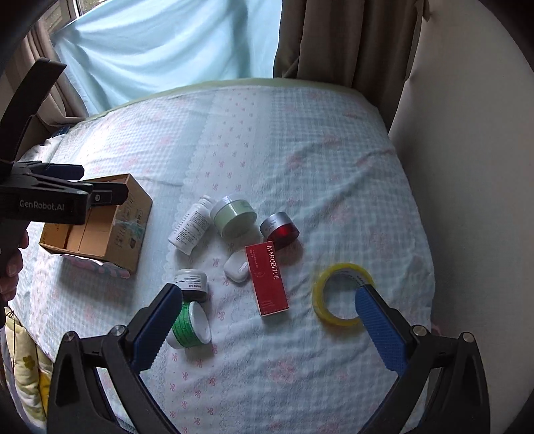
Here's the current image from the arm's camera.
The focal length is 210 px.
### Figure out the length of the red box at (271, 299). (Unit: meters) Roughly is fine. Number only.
0.10

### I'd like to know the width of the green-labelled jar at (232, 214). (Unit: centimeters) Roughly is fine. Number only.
6

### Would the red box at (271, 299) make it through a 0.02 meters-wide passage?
nope

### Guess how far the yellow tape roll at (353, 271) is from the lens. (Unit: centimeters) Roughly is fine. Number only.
29

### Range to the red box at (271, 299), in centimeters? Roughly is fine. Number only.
26

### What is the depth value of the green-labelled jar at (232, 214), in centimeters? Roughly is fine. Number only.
29

